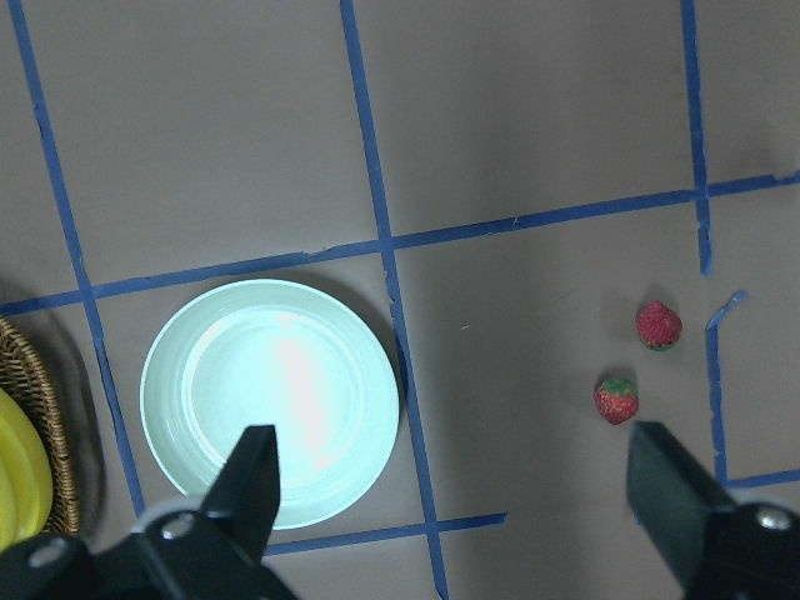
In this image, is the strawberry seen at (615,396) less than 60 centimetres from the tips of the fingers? Yep
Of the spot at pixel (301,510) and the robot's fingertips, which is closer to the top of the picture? The robot's fingertips
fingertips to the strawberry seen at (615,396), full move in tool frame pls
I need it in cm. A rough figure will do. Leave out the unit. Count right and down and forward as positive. 14, 9, 27
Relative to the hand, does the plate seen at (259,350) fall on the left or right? left
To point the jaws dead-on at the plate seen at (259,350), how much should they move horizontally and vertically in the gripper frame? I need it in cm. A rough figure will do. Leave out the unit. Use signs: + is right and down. -14, 6
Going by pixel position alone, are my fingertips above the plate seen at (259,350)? Nope
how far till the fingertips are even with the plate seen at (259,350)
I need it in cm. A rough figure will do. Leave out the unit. 29
